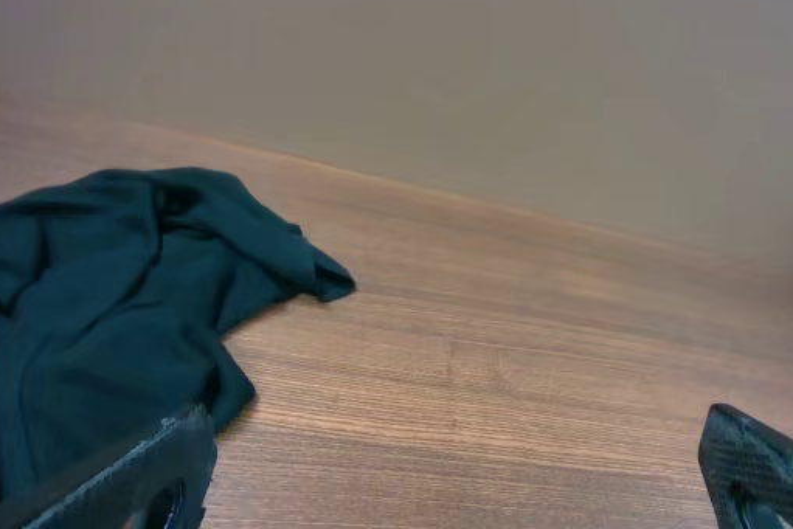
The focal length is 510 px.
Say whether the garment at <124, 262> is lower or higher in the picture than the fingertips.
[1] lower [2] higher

[2] higher

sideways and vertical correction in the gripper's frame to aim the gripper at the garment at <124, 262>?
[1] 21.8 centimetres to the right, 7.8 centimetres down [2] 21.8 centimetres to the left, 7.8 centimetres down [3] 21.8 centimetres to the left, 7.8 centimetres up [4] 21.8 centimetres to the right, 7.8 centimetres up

[2] 21.8 centimetres to the left, 7.8 centimetres down

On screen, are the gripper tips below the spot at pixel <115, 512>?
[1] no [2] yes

[1] no

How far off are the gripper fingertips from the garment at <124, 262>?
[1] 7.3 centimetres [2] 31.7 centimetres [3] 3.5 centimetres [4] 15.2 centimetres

[2] 31.7 centimetres

